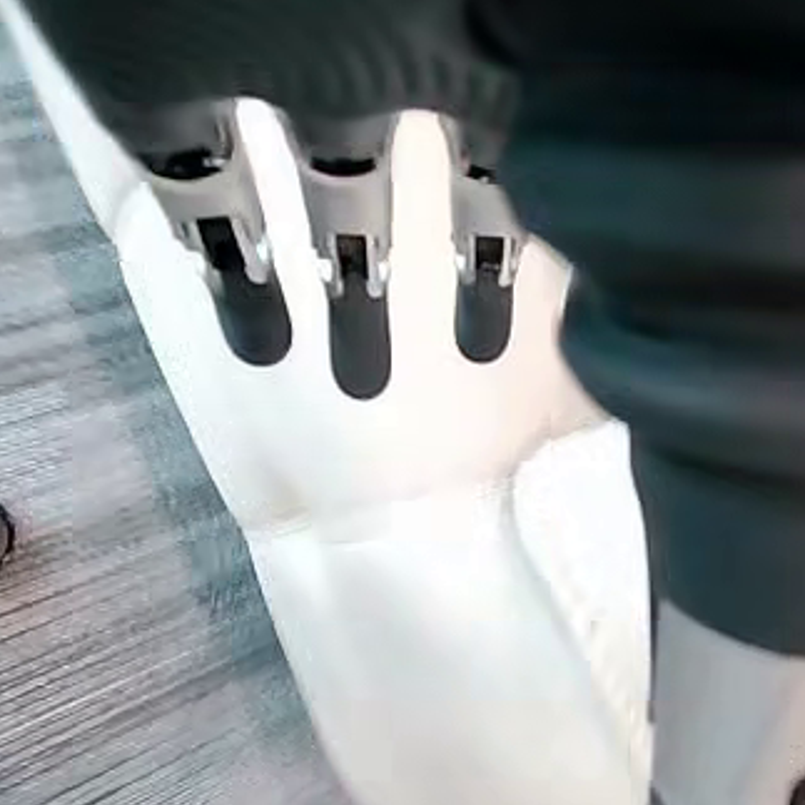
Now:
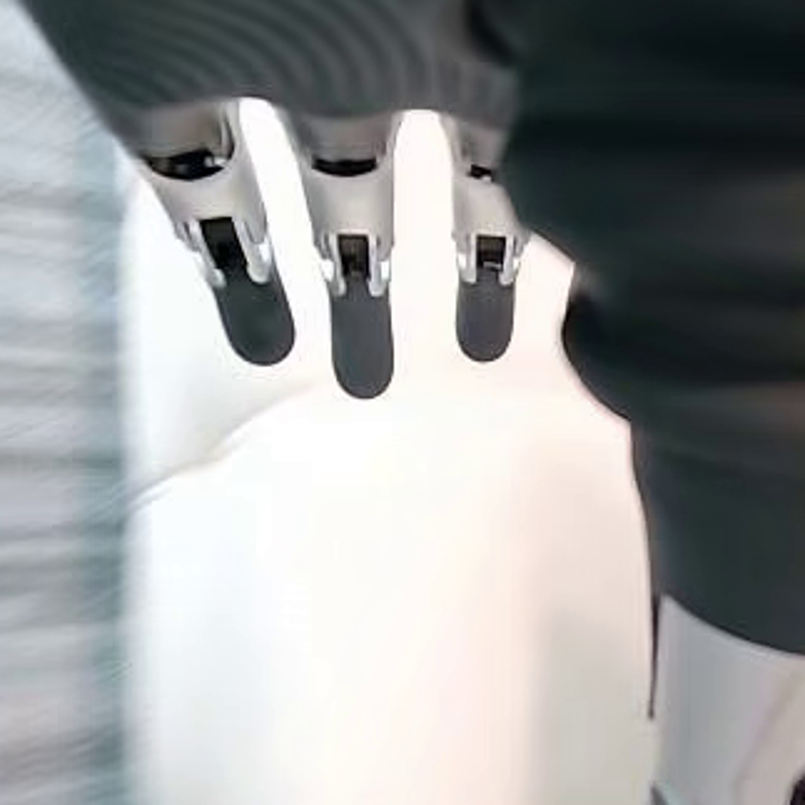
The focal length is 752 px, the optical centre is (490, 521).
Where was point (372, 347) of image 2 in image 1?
on the gripper
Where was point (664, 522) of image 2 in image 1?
on the gripper
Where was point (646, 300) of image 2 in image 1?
on the gripper
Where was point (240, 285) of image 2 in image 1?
on the gripper
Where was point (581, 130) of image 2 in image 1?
on the gripper
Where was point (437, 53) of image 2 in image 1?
on the gripper
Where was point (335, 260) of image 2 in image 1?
on the gripper
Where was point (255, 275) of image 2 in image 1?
on the gripper
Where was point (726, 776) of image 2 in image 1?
on the gripper
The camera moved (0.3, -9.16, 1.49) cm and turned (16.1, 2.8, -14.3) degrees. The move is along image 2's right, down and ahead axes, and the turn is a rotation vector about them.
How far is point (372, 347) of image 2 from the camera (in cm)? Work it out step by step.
Match in image 1: it moves with the camera, so can't triangulate
Depth by eye ≈ 17.0 cm
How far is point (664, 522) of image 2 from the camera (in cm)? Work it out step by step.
Match in image 1: it moves with the camera, so can't triangulate
Depth by eye ≈ 6.4 cm
